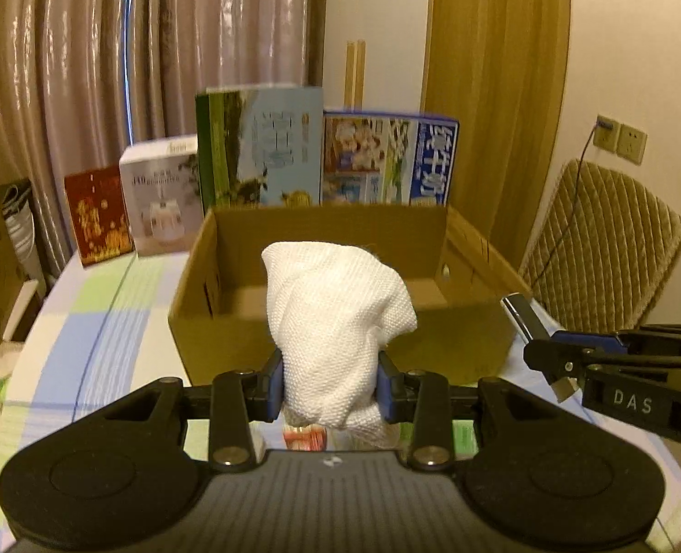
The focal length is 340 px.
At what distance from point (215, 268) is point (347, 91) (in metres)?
0.849

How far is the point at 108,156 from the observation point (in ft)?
3.779

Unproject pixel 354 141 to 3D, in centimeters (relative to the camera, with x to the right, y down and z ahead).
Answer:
(2.7, -24.7, 59.0)

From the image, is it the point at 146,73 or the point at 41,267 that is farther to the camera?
the point at 41,267

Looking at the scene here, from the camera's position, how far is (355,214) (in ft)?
1.485

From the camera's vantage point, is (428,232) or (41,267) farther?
(41,267)

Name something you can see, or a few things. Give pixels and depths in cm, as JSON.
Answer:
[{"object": "open cardboard box", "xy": [190, 276], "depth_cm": 30.2}, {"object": "lighter", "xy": [521, 315], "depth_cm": 19.8}, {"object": "checked cloth", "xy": [88, 332], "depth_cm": 37.9}, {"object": "bunched white cloth", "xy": [336, 322], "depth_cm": 13.5}]

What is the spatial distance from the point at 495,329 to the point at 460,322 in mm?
50

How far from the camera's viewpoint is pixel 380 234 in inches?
18.70

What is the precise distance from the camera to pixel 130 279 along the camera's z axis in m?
0.489

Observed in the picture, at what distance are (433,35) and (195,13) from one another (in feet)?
3.367

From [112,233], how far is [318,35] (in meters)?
1.204

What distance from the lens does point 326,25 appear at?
1.115 m

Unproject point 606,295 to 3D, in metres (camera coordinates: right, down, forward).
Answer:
(0.691, 0.051, 0.690)

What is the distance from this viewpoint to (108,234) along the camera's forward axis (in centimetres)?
49.9

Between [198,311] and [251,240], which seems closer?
[198,311]

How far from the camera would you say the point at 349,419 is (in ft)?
0.403

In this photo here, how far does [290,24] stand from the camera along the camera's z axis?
44.40 inches
